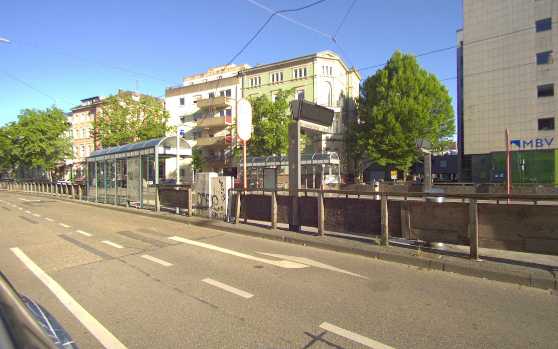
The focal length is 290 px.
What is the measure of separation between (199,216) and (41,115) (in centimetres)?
6624

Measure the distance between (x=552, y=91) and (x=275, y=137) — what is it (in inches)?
1245

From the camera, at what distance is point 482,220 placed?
4.53 metres

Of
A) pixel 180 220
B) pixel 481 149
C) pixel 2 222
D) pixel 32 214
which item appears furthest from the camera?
pixel 481 149

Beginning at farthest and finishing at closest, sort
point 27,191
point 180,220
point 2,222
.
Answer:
1. point 27,191
2. point 2,222
3. point 180,220

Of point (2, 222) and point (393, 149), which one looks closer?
point (2, 222)

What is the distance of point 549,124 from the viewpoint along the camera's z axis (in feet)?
112

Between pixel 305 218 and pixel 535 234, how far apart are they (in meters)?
3.99

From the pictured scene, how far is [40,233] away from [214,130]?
35923mm

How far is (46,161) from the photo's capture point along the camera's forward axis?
55.5 meters

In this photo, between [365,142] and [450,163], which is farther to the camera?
[450,163]

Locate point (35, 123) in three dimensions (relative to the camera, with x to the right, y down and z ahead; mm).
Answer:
(-43933, -8923, 53227)

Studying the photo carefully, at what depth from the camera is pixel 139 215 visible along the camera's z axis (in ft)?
36.8

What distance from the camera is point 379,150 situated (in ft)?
110

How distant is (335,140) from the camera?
34.7 m

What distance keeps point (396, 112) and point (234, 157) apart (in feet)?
59.7

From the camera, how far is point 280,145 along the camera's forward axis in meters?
30.0

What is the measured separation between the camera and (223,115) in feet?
139

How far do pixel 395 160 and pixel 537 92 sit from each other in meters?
15.2

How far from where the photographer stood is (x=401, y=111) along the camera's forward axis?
28.0 meters

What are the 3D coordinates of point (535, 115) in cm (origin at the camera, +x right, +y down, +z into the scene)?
(2673, -581, 2976)

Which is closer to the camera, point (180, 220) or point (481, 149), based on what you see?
point (180, 220)

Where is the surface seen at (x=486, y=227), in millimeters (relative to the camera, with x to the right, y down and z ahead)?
(3285, 820, 4507)
